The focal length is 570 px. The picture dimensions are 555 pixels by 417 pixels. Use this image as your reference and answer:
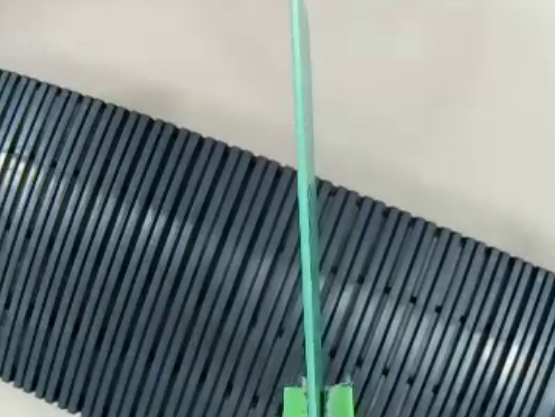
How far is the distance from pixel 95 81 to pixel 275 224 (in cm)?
14.9

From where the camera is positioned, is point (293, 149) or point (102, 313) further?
point (293, 149)

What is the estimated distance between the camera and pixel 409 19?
0.34m

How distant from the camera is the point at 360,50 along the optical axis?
341 millimetres

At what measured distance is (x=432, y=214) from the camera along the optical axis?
0.33m

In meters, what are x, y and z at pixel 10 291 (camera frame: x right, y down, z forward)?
(-0.162, 0.046, 0.312)

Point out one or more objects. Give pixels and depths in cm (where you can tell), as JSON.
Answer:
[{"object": "PCB", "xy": [304, 228]}, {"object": "rack", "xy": [120, 277], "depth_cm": 31.0}]

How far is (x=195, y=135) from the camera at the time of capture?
1.032 ft

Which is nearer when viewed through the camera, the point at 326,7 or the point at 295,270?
the point at 295,270

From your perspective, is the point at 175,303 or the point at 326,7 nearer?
the point at 175,303

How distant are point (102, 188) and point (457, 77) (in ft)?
0.74

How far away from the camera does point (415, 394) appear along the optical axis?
0.970 feet

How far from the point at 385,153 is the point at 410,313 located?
0.10 metres

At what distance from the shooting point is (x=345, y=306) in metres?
0.30

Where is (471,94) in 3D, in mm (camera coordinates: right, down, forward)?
(120, -73, 337)

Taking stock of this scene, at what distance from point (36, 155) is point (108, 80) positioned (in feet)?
0.22

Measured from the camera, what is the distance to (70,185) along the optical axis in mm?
316

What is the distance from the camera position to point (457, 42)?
1.116ft
